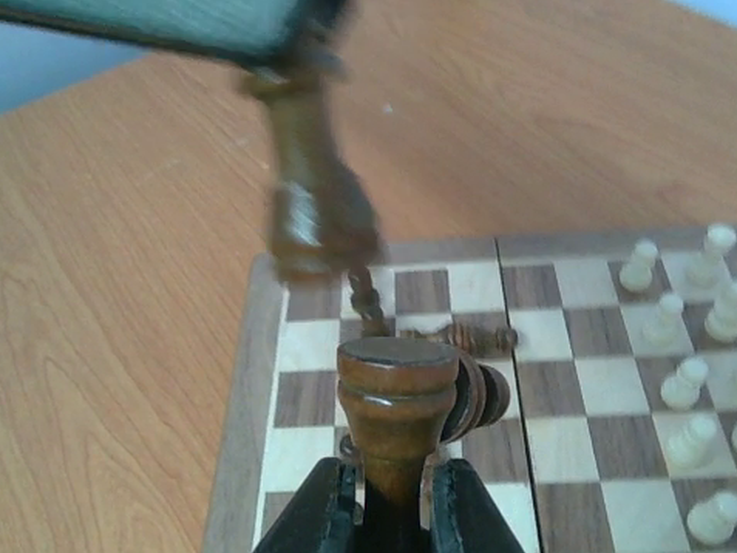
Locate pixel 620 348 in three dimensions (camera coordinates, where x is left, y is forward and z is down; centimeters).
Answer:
(-12.5, 29.6, 3.6)

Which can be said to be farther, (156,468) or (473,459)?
(156,468)

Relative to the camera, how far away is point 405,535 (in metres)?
0.09

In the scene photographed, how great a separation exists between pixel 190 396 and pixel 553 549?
0.661 ft

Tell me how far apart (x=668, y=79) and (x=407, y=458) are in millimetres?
480

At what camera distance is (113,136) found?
49.4 centimetres

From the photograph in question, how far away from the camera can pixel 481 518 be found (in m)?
0.07

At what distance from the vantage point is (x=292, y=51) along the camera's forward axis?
0.08 meters

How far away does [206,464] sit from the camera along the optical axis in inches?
12.19

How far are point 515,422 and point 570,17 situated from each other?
409mm

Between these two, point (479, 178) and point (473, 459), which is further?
point (479, 178)

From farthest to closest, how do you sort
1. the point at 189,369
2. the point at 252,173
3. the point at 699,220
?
the point at 252,173
the point at 699,220
the point at 189,369

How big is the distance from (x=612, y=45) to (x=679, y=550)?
1.350ft

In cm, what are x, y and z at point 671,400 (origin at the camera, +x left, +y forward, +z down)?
(-13.9, 27.2, 5.7)

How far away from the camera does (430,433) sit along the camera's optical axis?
8.3cm

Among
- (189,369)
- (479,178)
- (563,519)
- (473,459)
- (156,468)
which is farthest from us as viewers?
(479,178)

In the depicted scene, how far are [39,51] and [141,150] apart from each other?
7.53 inches

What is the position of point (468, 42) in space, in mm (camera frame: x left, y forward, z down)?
(-88, 525, -205)

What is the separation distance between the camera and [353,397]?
8.3cm

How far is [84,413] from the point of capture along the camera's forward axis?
336 mm

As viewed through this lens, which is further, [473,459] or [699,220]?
[699,220]

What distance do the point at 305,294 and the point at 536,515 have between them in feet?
0.54

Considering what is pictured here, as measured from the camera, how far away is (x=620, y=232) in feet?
1.12
